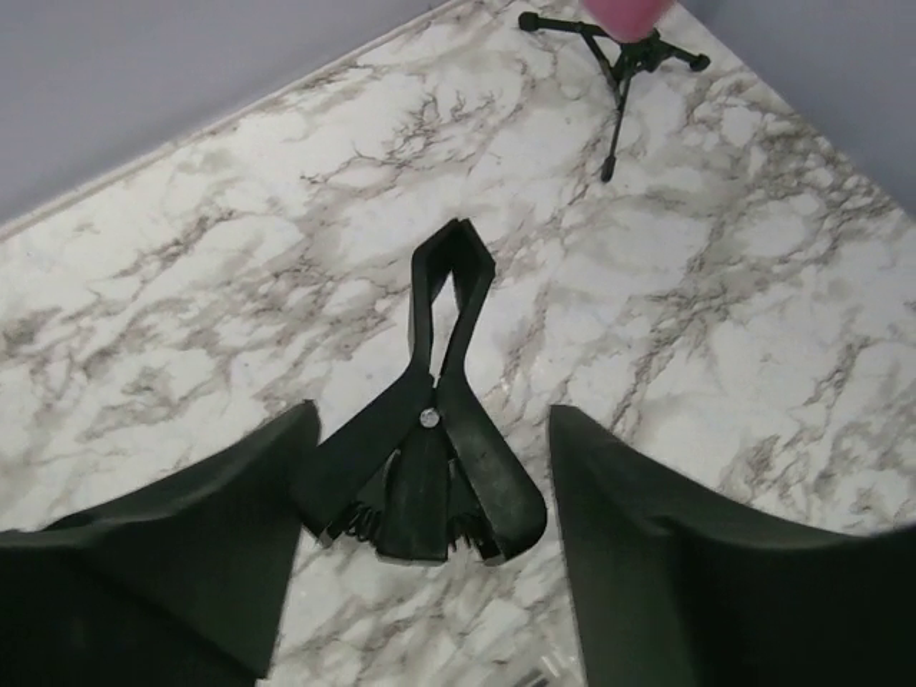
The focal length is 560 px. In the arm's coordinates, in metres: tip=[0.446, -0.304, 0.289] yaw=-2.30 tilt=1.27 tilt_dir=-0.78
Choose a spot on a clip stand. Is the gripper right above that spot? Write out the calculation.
Clip stand: at (418, 475)
Spot straight below the gripper: (391, 518)
Gap right in the picture ~ -0.005 m (measured in the arm's xy plane; from this camera angle, the point appears right of the landing spot)
Gap up in the picture ~ -0.015 m (measured in the arm's xy plane; from this camera angle, the point appears above the landing spot)
Picture right, in the arm's axes = (cos(yaw), sin(yaw)) = (cos(-2.30), sin(-2.30)) = (-0.666, -0.746)
Picture up, in the arm's axes = (-sin(yaw), cos(yaw)) = (0.746, -0.666)
Move = gap right * picture right + gap up * picture up = -0.005 * (-0.666, -0.746) + (-0.015) * (0.746, -0.666) = (-0.008, 0.014) m
Goal = tip + move = (0.446, -0.304) + (-0.008, 0.014) = (0.438, -0.290) m
Distance to move = sqrt((-0.008)**2 + 0.014**2) = 0.016 m
Lined up (within 0.02 m)? 0.016 < 0.02, so yes
